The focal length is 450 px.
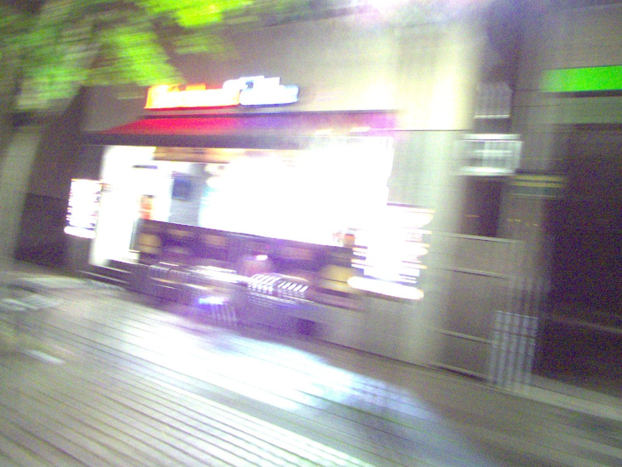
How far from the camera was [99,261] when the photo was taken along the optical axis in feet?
32.3

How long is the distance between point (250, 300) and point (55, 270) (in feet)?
18.0

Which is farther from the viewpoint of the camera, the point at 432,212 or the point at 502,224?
the point at 502,224

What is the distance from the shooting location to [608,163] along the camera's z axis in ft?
23.6

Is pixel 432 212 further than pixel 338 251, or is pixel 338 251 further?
pixel 338 251

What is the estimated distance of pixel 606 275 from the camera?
4046 cm

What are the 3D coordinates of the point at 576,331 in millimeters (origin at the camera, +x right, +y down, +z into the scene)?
(8027, 2886, 14494)

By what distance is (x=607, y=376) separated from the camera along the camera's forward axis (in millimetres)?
8041

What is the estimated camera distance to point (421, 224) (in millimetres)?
6652

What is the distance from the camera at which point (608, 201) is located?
1013cm

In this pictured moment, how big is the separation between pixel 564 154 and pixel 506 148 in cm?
91

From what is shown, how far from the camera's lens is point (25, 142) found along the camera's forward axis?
420 cm

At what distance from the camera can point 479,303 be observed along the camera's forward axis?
633 cm

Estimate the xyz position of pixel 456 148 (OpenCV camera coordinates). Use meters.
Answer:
(2.02, -1.15, 6.56)

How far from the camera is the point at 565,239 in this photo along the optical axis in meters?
42.8

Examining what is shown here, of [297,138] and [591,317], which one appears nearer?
[297,138]

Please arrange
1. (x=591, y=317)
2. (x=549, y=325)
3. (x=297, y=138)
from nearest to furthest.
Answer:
(x=297, y=138) → (x=549, y=325) → (x=591, y=317)

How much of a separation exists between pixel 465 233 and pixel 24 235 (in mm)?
12082

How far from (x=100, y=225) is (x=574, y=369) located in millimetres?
9700

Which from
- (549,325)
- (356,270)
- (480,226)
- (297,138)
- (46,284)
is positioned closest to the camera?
(297,138)

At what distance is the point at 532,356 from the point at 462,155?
14.8ft

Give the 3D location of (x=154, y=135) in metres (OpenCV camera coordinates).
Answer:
(-2.59, -1.56, 7.32)

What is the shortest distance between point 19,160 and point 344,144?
357 cm
